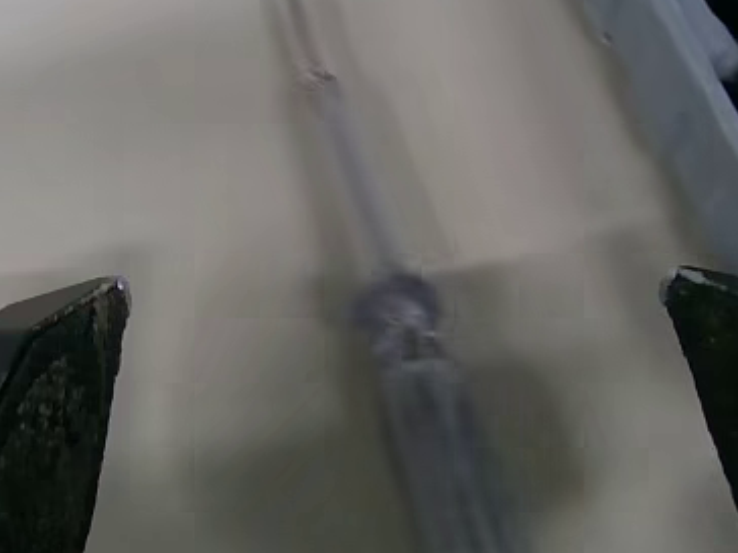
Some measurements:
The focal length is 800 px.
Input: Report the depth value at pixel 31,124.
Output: The camera is 12.3 centimetres from pixel 31,124.
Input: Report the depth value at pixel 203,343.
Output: The camera is 11.2 centimetres from pixel 203,343.
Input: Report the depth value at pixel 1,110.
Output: The camera is 12.4 centimetres from pixel 1,110.
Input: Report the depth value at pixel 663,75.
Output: The camera is 12.6 centimetres from pixel 663,75.
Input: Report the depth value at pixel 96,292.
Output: The camera is 9.3 centimetres from pixel 96,292.
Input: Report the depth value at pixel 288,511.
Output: The camera is 10.4 centimetres from pixel 288,511.
